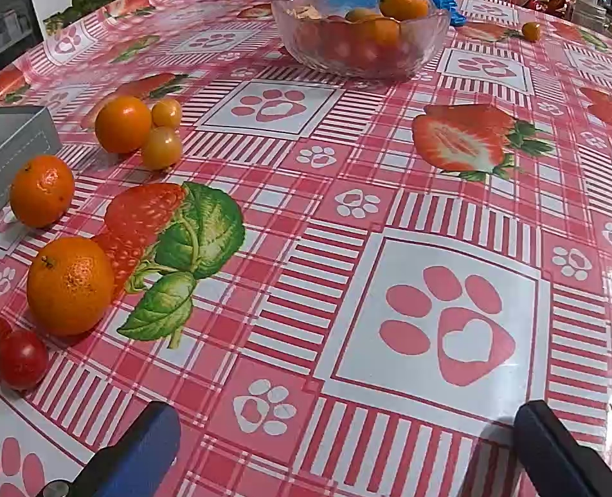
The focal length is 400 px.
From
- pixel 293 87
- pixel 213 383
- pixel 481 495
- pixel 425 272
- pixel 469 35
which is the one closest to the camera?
pixel 481 495

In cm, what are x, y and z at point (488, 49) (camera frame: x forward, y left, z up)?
(29.9, -15.8, 18.6)

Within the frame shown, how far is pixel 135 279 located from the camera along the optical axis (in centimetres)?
15.1

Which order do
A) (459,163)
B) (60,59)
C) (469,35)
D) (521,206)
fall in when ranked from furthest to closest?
(60,59) → (469,35) → (459,163) → (521,206)

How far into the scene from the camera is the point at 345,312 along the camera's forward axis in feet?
0.432

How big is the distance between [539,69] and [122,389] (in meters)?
0.371

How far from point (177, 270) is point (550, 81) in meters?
0.312

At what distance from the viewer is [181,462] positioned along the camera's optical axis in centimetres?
10.2

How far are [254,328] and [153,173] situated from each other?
11.7cm

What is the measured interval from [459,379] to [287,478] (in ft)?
0.199

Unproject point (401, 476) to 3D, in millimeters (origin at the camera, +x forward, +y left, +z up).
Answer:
(94, -26, -62)

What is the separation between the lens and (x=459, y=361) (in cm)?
11.5

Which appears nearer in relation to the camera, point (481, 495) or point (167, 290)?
point (481, 495)

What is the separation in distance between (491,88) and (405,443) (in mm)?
243

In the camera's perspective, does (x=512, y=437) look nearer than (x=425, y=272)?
Yes

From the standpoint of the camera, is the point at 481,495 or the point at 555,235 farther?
the point at 555,235

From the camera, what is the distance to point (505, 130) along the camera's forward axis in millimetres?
204

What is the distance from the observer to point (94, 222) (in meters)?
0.178

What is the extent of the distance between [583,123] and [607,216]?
3.98 inches

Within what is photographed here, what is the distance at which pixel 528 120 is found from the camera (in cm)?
21.3

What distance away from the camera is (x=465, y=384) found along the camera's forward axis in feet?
0.361

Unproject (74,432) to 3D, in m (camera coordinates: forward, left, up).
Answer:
(0.109, 0.082, -0.060)

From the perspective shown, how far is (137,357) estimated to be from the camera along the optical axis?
0.127 meters
